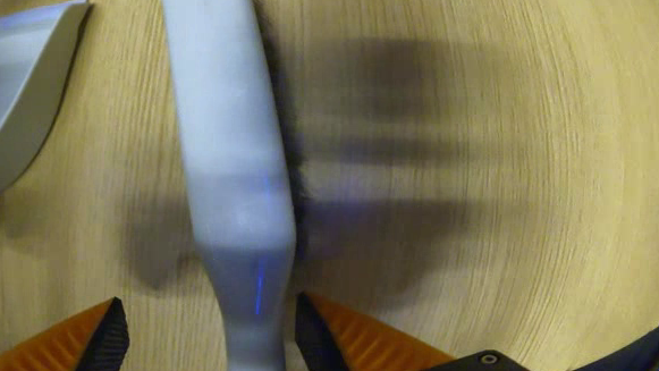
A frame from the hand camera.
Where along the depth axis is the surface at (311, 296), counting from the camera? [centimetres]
It's about 13.6 centimetres away.
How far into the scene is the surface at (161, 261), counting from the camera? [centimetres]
Estimated at 14.3 centimetres.
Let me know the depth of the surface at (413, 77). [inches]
It's about 5.9 inches away.
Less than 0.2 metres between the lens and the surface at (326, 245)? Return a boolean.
True
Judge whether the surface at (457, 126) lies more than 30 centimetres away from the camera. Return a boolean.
False
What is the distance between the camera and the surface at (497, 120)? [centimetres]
Estimated at 15.3 centimetres.
